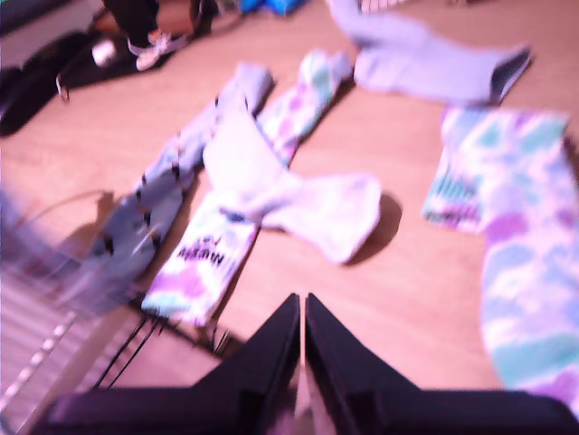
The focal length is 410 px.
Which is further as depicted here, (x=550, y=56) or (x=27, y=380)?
(x=27, y=380)

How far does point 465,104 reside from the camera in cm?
33.6

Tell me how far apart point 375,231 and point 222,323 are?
13.0cm

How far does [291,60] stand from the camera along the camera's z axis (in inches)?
20.04

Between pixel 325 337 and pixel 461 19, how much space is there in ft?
1.390

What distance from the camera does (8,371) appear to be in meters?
1.105

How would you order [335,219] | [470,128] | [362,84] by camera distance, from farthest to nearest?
1. [362,84]
2. [335,219]
3. [470,128]

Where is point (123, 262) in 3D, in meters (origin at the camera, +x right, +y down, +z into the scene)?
(-0.151, 0.037, 0.359)

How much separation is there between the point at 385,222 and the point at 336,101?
17.0 centimetres

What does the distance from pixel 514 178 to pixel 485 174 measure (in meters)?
0.015

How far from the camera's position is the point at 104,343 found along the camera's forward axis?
4.508ft

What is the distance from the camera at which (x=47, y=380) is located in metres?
1.211

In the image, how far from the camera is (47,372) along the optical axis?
1.207m

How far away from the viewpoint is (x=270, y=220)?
0.318m

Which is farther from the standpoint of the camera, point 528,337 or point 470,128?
point 470,128

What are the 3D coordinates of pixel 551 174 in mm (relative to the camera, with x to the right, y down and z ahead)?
(141, -25, 227)

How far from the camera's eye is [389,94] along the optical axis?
1.269 ft

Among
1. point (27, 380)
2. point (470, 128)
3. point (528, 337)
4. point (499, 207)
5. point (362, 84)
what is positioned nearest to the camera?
point (528, 337)

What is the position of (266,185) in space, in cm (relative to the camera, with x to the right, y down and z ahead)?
(-2.6, -3.0, 36.0)

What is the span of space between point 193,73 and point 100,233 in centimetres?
32.7

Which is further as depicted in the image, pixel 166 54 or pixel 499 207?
pixel 166 54

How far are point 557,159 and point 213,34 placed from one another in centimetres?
58.8

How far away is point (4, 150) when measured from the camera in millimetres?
735
